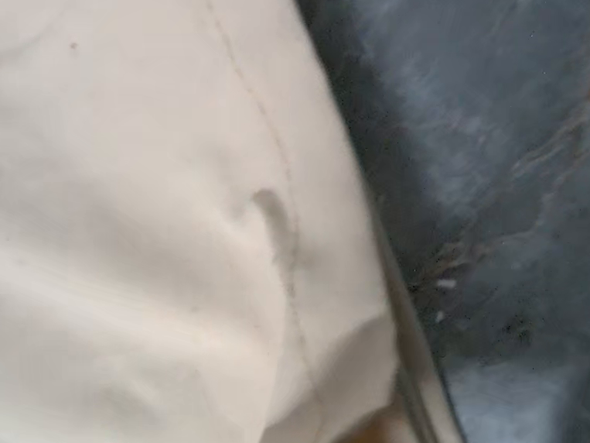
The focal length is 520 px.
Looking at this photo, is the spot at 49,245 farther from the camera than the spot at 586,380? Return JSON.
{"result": true}
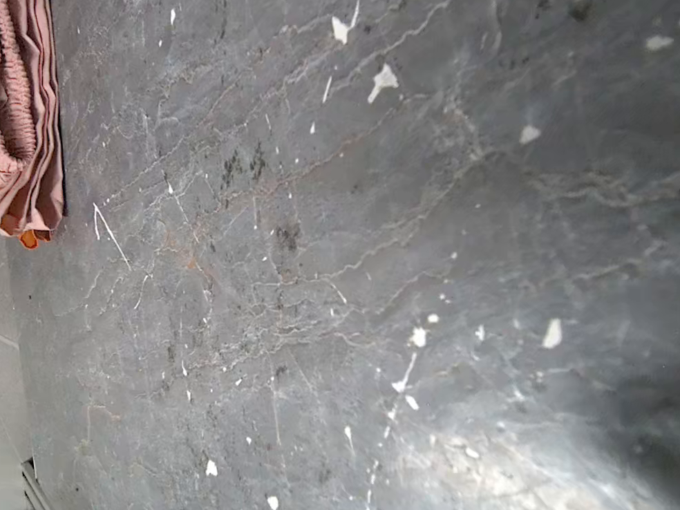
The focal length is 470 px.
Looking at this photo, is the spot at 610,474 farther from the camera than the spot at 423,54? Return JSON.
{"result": false}
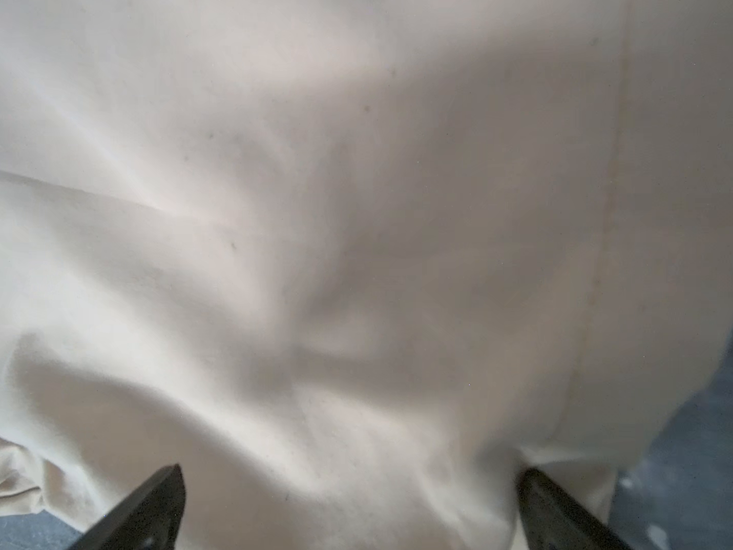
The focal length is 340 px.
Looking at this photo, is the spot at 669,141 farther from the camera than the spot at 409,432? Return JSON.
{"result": false}
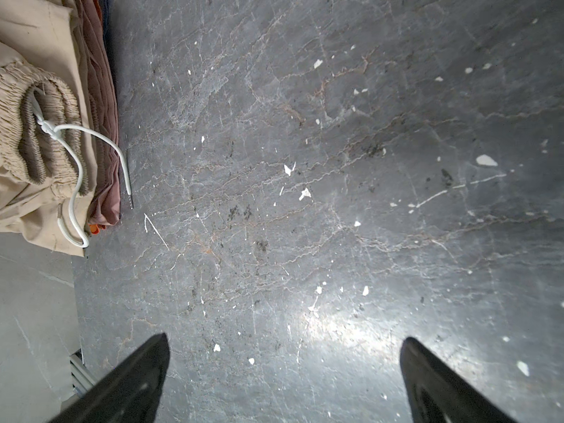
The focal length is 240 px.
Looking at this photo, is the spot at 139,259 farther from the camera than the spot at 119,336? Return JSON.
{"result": false}
